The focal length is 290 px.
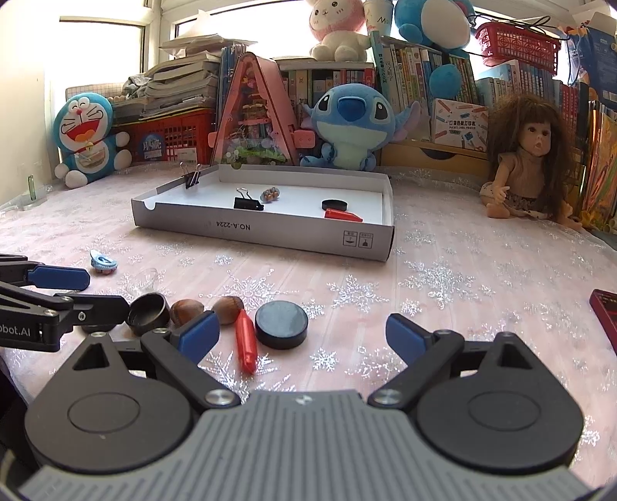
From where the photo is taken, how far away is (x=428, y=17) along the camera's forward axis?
42.8 centimetres

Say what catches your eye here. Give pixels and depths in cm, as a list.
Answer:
- red cone (246,340): 15.5 cm
- black disc (281,325): 16.8 cm

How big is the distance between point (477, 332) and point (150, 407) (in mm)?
198

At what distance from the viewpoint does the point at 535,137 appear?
345mm

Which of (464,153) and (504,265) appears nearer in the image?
(504,265)

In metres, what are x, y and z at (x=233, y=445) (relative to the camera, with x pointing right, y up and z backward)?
(-0.013, -0.036, -0.041)

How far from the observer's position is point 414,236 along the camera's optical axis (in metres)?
0.309

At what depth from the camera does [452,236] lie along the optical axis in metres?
0.311

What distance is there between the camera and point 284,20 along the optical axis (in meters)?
0.641

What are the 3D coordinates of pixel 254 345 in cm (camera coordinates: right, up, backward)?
(-2.9, -5.6, -15.4)

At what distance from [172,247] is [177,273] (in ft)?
0.175

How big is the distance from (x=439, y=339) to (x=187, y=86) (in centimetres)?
69.2

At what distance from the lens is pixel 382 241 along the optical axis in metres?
0.248

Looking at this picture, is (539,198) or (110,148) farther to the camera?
(110,148)

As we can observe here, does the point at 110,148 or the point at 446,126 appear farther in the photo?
the point at 110,148

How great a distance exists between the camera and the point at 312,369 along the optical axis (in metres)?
0.151

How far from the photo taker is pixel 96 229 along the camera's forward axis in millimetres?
309

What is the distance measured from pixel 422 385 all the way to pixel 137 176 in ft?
2.241
